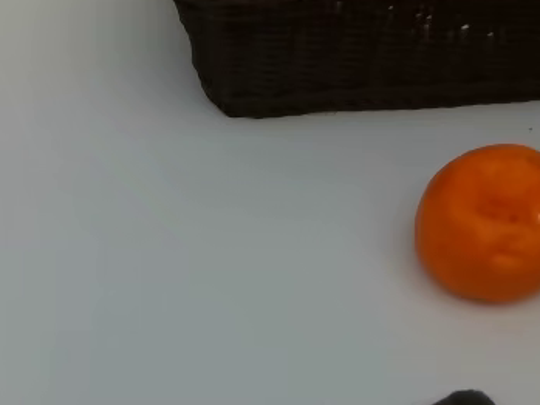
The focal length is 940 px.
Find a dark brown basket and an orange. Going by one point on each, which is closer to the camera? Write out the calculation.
Dark brown basket: at (341, 30), depth ~ 46.5 cm
Orange: at (500, 218), depth ~ 42.2 cm
Comparison: 42.2 < 46.5
Closer to the camera: orange
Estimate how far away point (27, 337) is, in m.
0.441
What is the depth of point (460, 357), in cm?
43.5
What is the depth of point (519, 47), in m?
0.489
